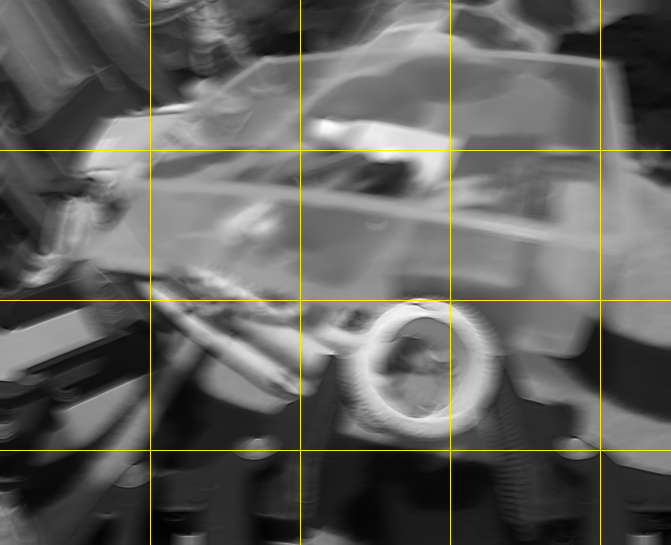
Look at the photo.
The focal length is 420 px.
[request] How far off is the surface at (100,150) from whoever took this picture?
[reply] approx. 84.5 cm
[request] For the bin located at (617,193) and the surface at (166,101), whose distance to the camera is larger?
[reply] the surface at (166,101)
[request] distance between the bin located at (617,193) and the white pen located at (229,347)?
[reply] approx. 17.8 cm
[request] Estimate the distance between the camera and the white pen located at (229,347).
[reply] approx. 19.9 cm
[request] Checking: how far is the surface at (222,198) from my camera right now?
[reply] approx. 18.1 cm
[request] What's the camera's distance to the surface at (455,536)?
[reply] approx. 12.3 cm
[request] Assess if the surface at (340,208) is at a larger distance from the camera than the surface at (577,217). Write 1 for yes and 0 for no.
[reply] 0
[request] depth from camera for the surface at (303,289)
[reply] approx. 21.1 cm
